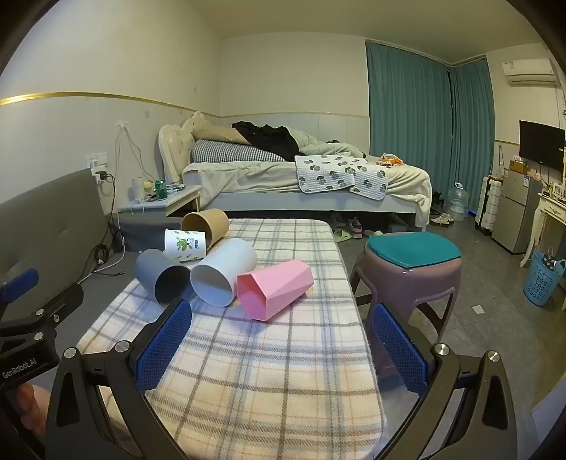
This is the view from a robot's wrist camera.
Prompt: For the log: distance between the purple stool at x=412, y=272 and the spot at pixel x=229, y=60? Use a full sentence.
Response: Measured point to point, the purple stool at x=412, y=272 and the spot at pixel x=229, y=60 are 3.46 m apart.

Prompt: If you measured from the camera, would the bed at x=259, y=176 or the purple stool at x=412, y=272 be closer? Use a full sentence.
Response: Looking at the bed at x=259, y=176 and the purple stool at x=412, y=272, what sits nearer the lens is the purple stool.

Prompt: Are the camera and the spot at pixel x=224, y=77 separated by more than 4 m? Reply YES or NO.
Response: NO.

